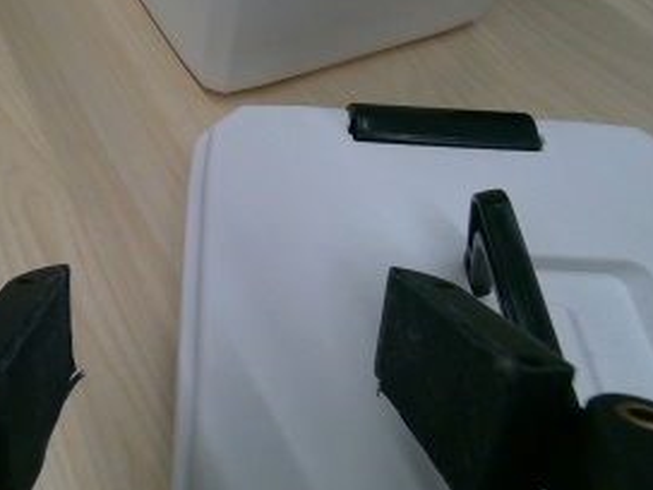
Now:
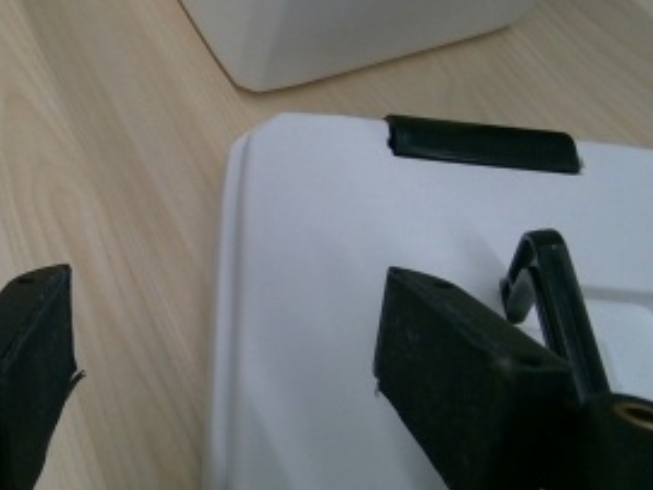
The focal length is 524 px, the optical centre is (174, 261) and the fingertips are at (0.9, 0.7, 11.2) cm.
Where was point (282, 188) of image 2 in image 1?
[244, 176]
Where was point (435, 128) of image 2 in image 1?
[396, 114]
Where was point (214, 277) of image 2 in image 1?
[181, 268]
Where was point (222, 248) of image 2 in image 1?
[187, 238]
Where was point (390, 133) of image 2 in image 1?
[350, 120]
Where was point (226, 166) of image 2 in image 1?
[192, 161]
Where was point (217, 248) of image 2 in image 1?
[184, 239]
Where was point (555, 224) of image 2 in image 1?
[504, 188]
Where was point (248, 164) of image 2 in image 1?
[211, 156]
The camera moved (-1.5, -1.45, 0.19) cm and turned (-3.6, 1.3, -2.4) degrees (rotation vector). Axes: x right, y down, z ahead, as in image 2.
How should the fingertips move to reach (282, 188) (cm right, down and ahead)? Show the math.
Match in image 1: (244, 176)
Lens distortion: small
Corrected for the turn = (244, 176) rotated by (3.6, -1.3, 2.4) degrees = (237, 145)
Shift in x = 237 − 282 = -45 px
Pixels from centre = 237 − 174 = 63 px
Depth = (focal length × move right − pixels from centre × move ahead) ÷ shift = (524 × (-1.5) − 63 × 0.19) ÷ (-45) = (-786 − 11.97) ÷ (-45) = -797.97 ÷ (-45) = 17.7 cm
Right of the camera = (x − centre x) × depth ÷ focal length = (282 − 174) × 17.7 ÷ 524 = 3.6 cm
Down from the camera = (y − centre y) × depth ÷ focal length = (188 − 261) × 17.7 ÷ 524 = -2.5 cm
From the fingertips = (right, down, depth) − fingertips = (3.6, -2.5, 17.7) − (0.9, 0.7, 11.2) = (2.7, -3.2, 6.5) cm
If I closed now, would that point be between the fingertips? no
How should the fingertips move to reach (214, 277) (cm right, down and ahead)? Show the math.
Match in image 1: (181, 268)
Lens distortion: small
Corrected for the turn = (181, 268) rotated by (3.6, -1.3, 2.4) degrees = (170, 235)
Shift in x = 170 − 214 = -44 px
Pixels from centre = 170 − 174 = -4 px
Depth = (focal length × move right − pixels from centre × move ahead) ÷ shift = (524 × (-1.5) − (-4) × 0.19) ÷ (-44) = (-786 − (-0.76)) ÷ (-44) = -785.24 ÷ (-44) = 17.8 cm
Right of the camera = (x − centre x) × depth ÷ focal length = (214 − 174) × 17.8 ÷ 524 = 1.4 cm
Down from the camera = (y − centre y) × depth ÷ focal length = (277 − 261) × 17.8 ÷ 524 = 0.5 cm
From the fingertips = (right, down, depth) − fingertips = (1.4, 0.5, 17.8) − (0.9, 0.7, 11.2) = (0.5, -0.2, 6.6) cm
If I closed now, would that point be between the fingertips? no
